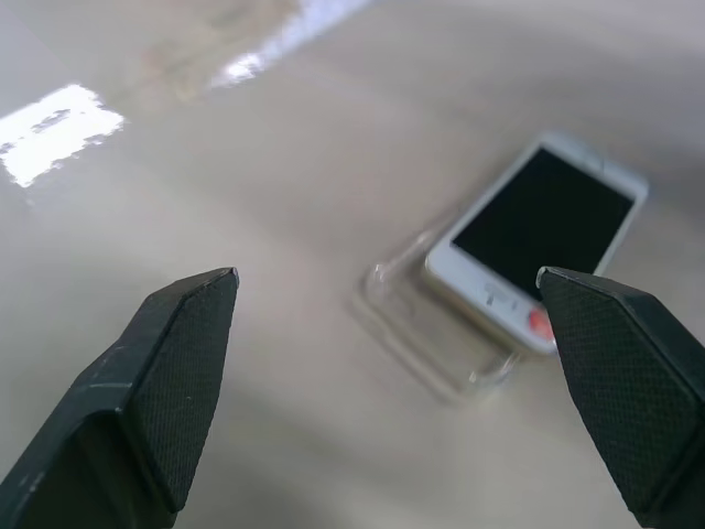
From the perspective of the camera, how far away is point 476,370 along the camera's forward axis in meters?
0.149

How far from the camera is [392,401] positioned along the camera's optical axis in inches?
5.40

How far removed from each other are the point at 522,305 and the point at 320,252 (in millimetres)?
79

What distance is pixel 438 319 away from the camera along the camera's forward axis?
16.0 centimetres

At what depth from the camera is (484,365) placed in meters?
0.151

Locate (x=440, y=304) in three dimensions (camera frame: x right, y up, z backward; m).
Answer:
(0.033, -0.015, -0.164)

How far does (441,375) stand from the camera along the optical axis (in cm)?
14.7

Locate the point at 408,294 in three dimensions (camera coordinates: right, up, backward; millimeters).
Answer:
(21, -11, -165)

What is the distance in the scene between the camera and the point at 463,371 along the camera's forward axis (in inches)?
5.83

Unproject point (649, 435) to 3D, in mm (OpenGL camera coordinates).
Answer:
(44, -25, -64)

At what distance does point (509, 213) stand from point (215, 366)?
148mm

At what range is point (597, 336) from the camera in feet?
0.254

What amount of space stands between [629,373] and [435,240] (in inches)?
4.65

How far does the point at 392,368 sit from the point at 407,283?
0.119 ft

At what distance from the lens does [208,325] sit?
3.23 inches

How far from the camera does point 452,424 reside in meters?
0.135

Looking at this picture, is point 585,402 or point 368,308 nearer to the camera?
point 585,402

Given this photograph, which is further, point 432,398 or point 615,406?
point 432,398

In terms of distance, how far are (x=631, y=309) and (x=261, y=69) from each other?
225 millimetres

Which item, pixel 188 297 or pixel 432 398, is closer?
pixel 188 297

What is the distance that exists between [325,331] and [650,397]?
0.100 m
